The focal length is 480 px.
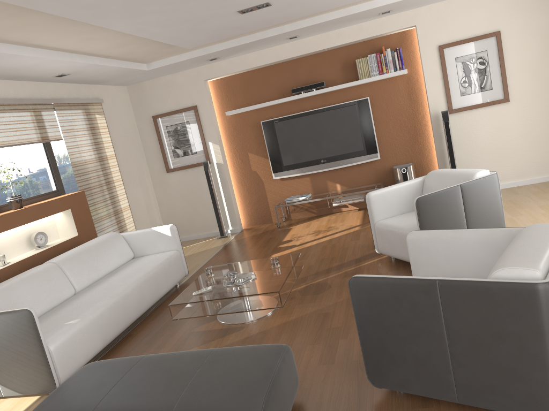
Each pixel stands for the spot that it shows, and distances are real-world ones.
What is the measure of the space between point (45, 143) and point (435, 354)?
5076mm

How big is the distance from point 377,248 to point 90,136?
391cm

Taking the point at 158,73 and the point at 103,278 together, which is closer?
the point at 103,278

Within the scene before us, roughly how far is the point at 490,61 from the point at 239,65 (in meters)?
3.31

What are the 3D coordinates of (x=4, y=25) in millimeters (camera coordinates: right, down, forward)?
(-1982, -1318, 3484)

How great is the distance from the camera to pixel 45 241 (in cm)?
509

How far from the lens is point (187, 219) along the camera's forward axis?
744cm

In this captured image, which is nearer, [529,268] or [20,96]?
[529,268]

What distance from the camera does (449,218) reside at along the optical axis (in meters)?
3.91

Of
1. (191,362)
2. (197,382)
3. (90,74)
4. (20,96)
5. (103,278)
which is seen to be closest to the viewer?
(197,382)

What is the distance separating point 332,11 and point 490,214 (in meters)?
3.00

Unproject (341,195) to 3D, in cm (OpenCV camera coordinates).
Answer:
(94, -14, 662)

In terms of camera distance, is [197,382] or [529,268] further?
[197,382]

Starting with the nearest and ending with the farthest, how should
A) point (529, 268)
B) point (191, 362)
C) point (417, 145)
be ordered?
point (529, 268), point (191, 362), point (417, 145)

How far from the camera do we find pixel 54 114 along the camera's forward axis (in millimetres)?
5518

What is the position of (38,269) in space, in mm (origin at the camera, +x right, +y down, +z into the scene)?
(-2042, 555, 4121)

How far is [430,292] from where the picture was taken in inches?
83.1

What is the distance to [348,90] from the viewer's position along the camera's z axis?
6718mm

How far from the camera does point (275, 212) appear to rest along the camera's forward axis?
22.6 ft

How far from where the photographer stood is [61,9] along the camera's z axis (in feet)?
10.4

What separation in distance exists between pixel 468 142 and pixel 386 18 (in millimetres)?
1948

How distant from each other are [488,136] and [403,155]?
43.6 inches

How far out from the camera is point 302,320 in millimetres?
3572
